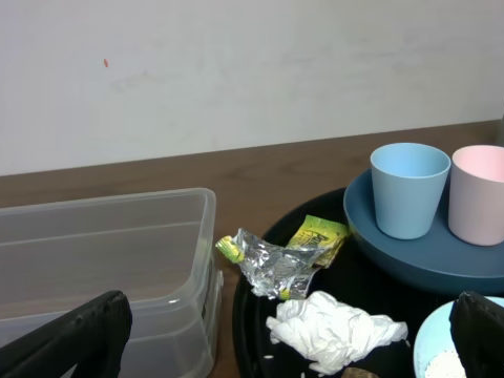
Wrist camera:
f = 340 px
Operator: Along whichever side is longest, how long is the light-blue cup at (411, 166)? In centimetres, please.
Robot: 10.0 cm
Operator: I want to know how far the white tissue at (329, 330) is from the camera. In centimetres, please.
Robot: 24.8 cm
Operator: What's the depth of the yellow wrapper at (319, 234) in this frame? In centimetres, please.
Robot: 37.2 cm
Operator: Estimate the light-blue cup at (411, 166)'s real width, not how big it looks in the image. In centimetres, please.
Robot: 6.5 cm
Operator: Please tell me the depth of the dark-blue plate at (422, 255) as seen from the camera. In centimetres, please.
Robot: 33.9 cm
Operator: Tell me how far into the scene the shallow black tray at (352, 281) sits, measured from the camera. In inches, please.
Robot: 12.6 in
